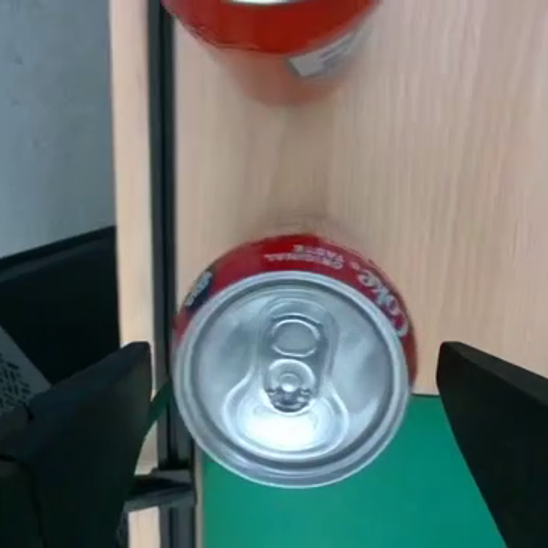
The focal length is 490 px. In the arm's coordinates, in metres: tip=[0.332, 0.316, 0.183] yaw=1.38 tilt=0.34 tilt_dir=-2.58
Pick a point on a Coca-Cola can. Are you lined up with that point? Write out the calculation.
Coca-Cola can: at (293, 379)
Spot straight below the gripper: (295, 364)
Error right in the picture ≈ 0.000 m
Error up in the picture ≈ -0.003 m
Picture right, in the arm's axes = (cos(yaw), sin(yaw)) = (cos(1.38), sin(1.38)) = (0.190, 0.982)
Picture up, in the arm's axes = (-sin(yaw), cos(yaw)) = (-0.982, 0.190)
Move = error right × picture right + error up × picture up = 0.000 × (0.190, 0.982) + (-0.003) × (-0.982, 0.190) = (0.003, -0.001) m
Target = tip + move = (0.332, 0.316) + (0.003, -0.001) = (0.335, 0.315) m
Distance to move = √(0.003² + (-0.001)²) = 0.003 m
Lined up (within 0.02 m)? 0.003 < 0.02, so yes
